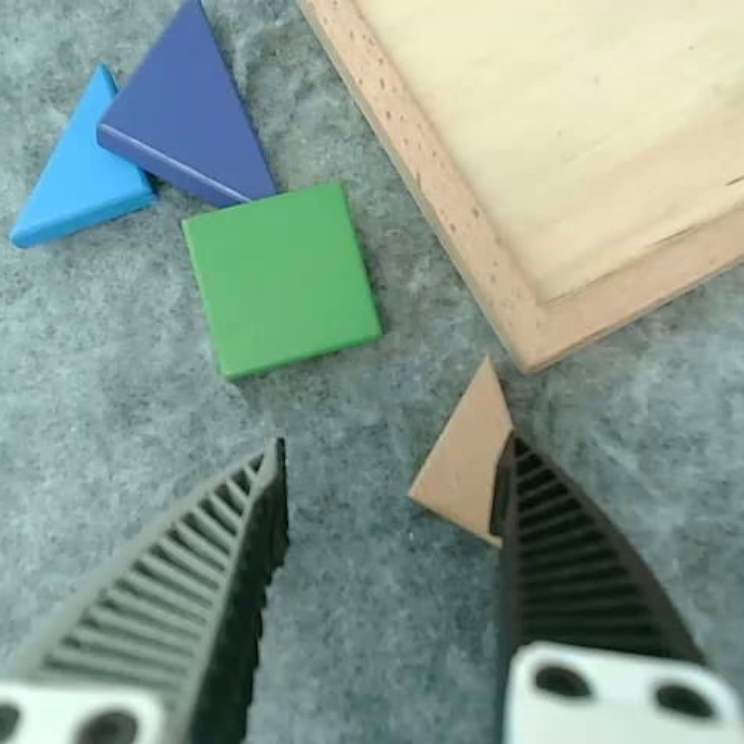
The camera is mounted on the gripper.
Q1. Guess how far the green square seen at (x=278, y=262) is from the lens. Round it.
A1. ~13 centimetres.

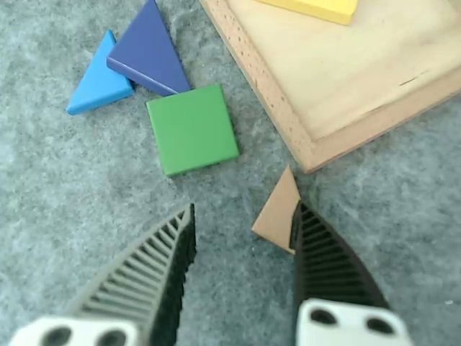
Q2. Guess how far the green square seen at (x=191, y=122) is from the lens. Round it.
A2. ~13 centimetres.

